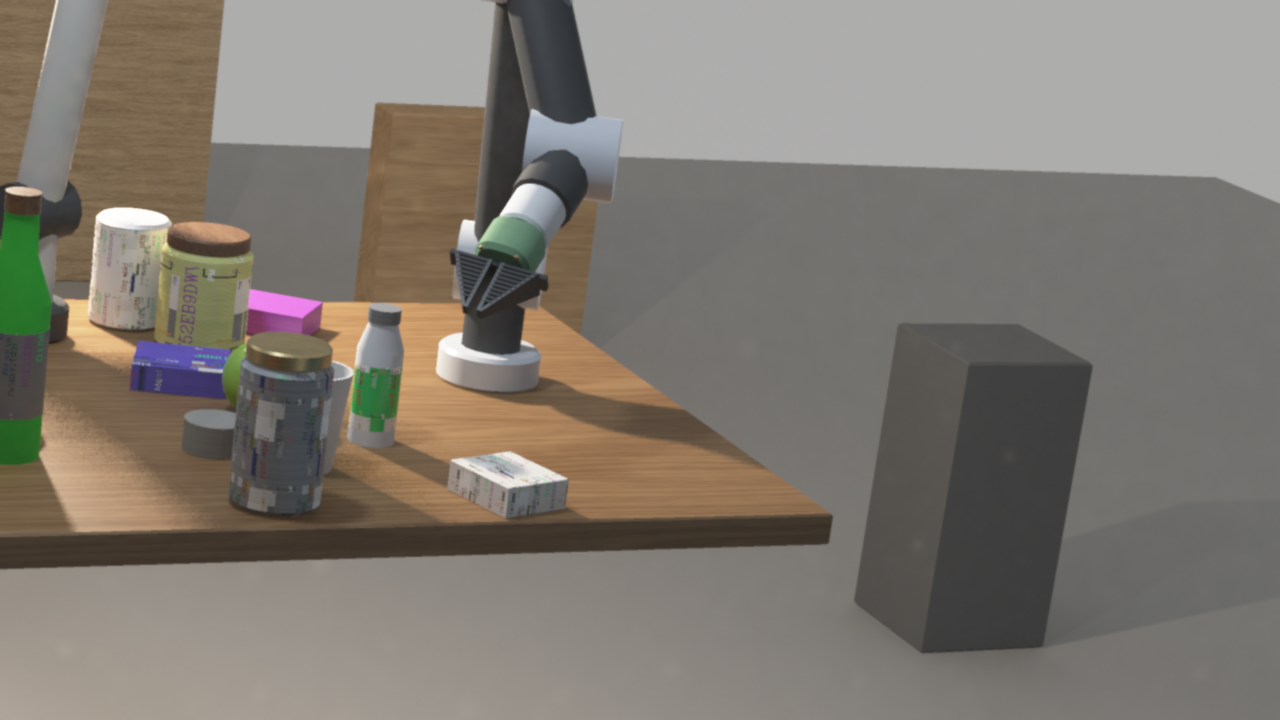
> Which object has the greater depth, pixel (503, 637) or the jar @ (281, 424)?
pixel (503, 637)
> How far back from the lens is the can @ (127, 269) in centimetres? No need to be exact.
293
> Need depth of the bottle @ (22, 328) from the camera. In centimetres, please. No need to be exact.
248
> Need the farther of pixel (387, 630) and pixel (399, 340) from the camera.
pixel (387, 630)
